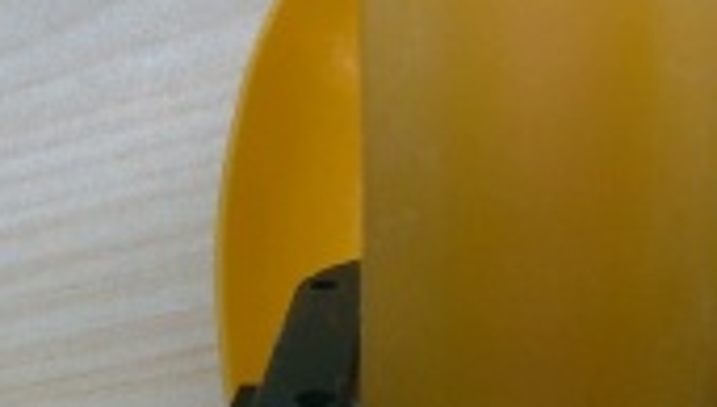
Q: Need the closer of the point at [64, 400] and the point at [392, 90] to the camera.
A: The point at [392, 90] is closer to the camera.
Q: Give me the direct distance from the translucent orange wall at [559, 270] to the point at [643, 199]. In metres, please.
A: It comes to 0.009 metres.
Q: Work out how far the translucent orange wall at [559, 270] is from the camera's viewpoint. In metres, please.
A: Maybe 0.069 metres.
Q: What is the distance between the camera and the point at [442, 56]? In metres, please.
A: It's roughly 0.070 metres from the lens.
